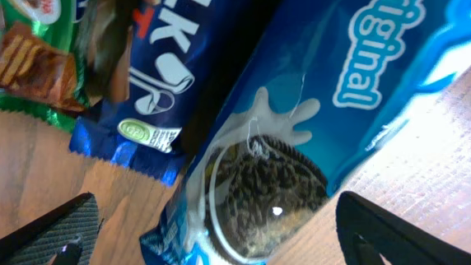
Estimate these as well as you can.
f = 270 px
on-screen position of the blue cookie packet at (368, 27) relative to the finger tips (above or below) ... Above
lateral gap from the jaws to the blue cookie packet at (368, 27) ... Right: 3.1 centimetres
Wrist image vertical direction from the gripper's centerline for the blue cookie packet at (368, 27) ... Up
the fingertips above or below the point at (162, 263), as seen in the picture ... Above
